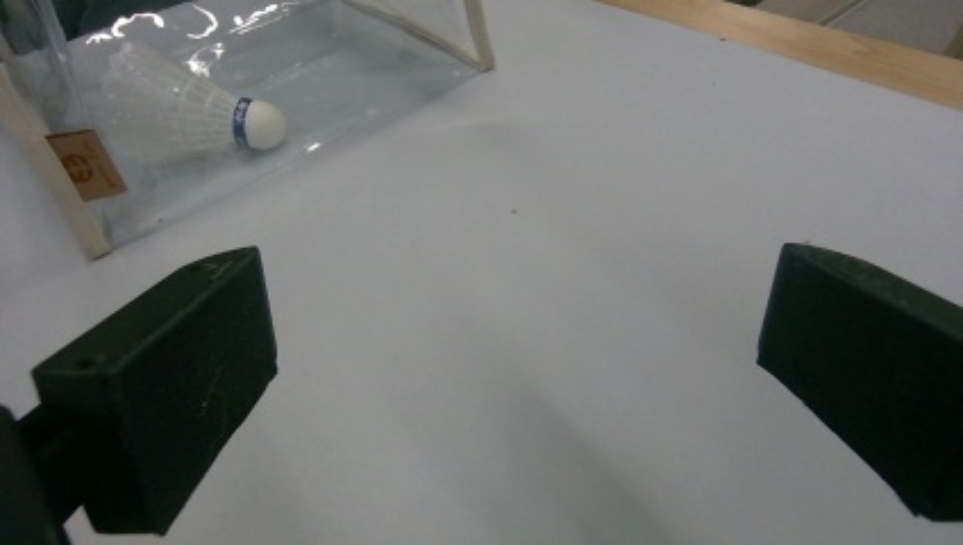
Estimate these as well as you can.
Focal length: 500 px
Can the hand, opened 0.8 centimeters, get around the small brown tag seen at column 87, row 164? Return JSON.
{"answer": false}
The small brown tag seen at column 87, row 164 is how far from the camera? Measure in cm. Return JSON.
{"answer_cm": 21.5}
